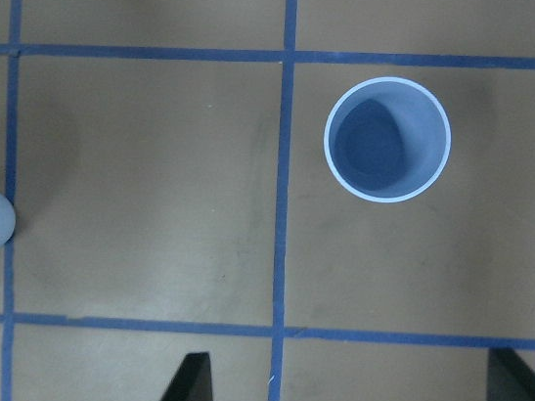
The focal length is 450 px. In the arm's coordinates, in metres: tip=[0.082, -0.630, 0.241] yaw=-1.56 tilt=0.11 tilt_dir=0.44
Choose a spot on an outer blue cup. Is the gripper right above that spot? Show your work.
Outer blue cup: pixel (387, 127)
Spot straight below the gripper: (341, 266)
Gap right in the picture: about 0.040 m
Gap up in the picture: about 0.119 m
Picture right, in the arm's axes = (cos(yaw), sin(yaw)) = (cos(-1.56), sin(-1.56)) = (0.011, -1.000)
Picture up, in the arm's axes = (-sin(yaw), cos(yaw)) = (1.000, 0.011)
Move = gap right * picture right + gap up * picture up = 0.040 * (0.011, -1.000) + 0.119 * (1.000, 0.011) = (0.119, -0.039) m
Goal = tip + move = (0.082, -0.630) + (0.119, -0.039) = (0.201, -0.669) m
Distance to move = sqrt(0.119^2 + (-0.039)^2) = 0.125 m
Lined up (within 0.02 m)? 0.125 >= 0.02, so no
